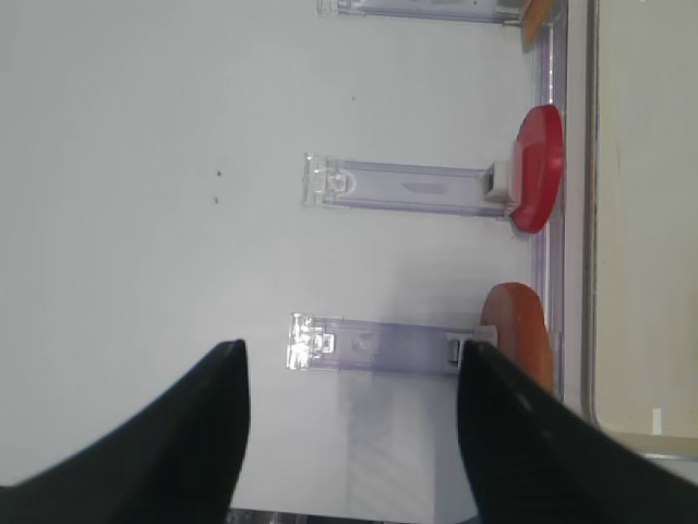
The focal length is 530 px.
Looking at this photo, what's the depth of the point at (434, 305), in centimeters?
37.4
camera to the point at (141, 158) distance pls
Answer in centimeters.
39.2
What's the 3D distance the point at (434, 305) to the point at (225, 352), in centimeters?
28.0
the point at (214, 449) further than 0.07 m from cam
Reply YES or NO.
YES
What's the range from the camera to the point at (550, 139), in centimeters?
31.1
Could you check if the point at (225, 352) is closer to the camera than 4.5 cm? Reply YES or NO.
NO
